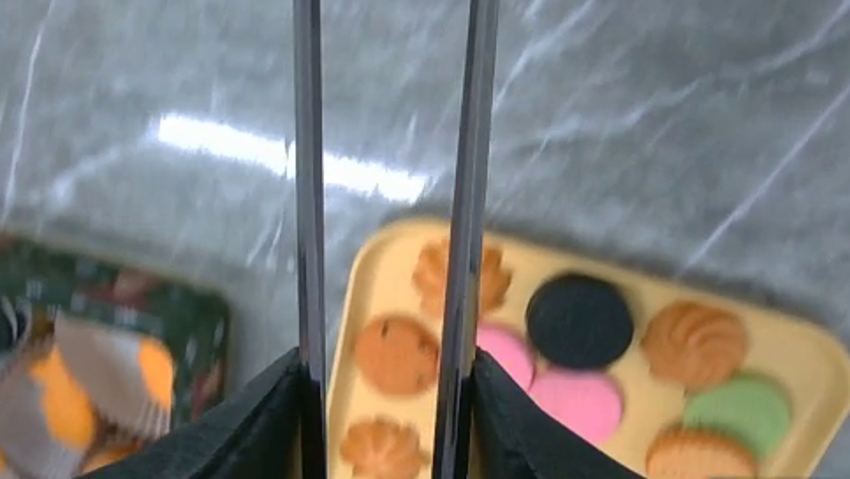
Would the dark disc seen at <578, 317> be cut away before the middle if you cropped the photo bit by bit from its left side?
(A) yes
(B) no
B
Which way does the dark disc seen at <578, 317> travel if it's shoved inward, toward the photo's middle, right or left?
(A) left
(B) right
A
